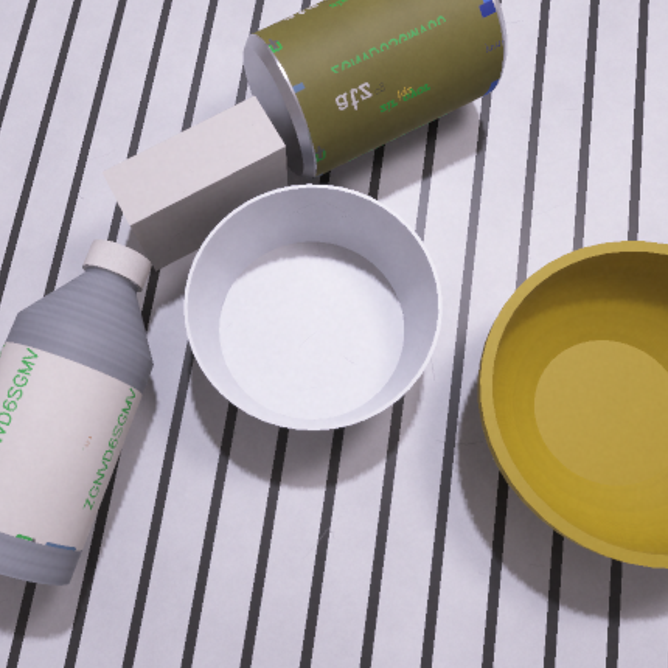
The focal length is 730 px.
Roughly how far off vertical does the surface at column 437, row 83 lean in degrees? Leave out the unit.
28
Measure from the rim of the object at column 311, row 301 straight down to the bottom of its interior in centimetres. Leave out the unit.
4.2
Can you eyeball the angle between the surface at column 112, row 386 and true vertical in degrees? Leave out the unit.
37
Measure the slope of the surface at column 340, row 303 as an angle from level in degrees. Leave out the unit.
0
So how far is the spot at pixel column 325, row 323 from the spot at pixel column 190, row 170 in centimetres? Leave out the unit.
10.1
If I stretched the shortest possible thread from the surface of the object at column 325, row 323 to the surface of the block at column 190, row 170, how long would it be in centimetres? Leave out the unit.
1.0
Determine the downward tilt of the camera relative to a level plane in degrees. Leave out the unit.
75
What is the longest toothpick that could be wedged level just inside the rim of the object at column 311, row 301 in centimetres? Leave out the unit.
11.1
